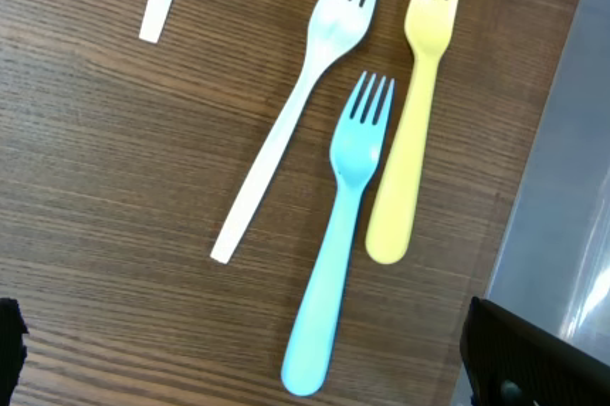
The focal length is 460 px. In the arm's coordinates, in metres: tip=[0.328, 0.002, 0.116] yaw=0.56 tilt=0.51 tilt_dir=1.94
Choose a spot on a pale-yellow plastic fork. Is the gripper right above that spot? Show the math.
Pale-yellow plastic fork: at (434, 0)
Going straight down, the gripper lands at: (213, 238)
Gap right in the image ≈ 0.110 m
Gap up in the image ≈ 0.120 m
Image right, in the arm's axes = (cos(yaw), sin(yaw)) = (cos(0.56), sin(0.56)) = (0.847, 0.531)
Image up, in the arm's axes = (-sin(yaw), cos(yaw)) = (-0.531, 0.847)
Move = gap right · image right + gap up · image up = 0.110 · (0.847, 0.531) + 0.120 · (-0.531, 0.847) = (0.029, 0.160) m
Target = tip + move = (0.328, 0.002) + (0.029, 0.160) = (0.357, 0.162) m
Distance to move = √(0.029² + 0.160²) = 0.163 m
Lined up (within 0.02 m)? 0.163 ≥ 0.02, so no
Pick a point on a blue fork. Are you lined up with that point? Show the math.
Blue fork: at (359, 136)
Going straight down, the gripper lands at: (213, 238)
Gap right in the image ≈ 0.070 m
Gap up in the image ≈ 0.050 m
Image right, in the arm's axes = (cos(yaw), sin(yaw)) = (cos(0.56), sin(0.56)) = (0.847, 0.531)
Image up, in the arm's axes = (-sin(yaw), cos(yaw)) = (-0.531, 0.847)
Move = gap right · image right + gap up · image up = 0.070 · (0.847, 0.531) + 0.050 · (-0.531, 0.847) = (0.033, 0.080) m
Target = tip + move = (0.328, 0.002) + (0.033, 0.080) = (0.361, 0.082) m
Distance to move = √(0.033² + 0.080²) = 0.087 m
Lined up (within 0.02 m)? 0.087 ≥ 0.02, so no
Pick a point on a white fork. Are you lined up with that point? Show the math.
White fork: at (344, 10)
Going straight down, the gripper lands at: (213, 238)
Gap right in the image ≈ 0.060 m
Gap up in the image ≈ 0.110 m
Image right, in the arm's axes = (cos(yaw), sin(yaw)) = (cos(0.56), sin(0.56)) = (0.847, 0.531)
Image up, in the arm's axes = (-sin(yaw), cos(yaw)) = (-0.531, 0.847)
Move = gap right · image right + gap up · image up = 0.060 · (0.847, 0.531) + 0.110 · (-0.531, 0.847) = (-0.008, 0.125) m
Target = tip + move = (0.328, 0.002) + (-0.008, 0.125) = (0.320, 0.127) m
Distance to move = √((-0.008)² + 0.125²) = 0.125 m
Lined up (within 0.02 m)? 0.125 ≥ 0.02, so no
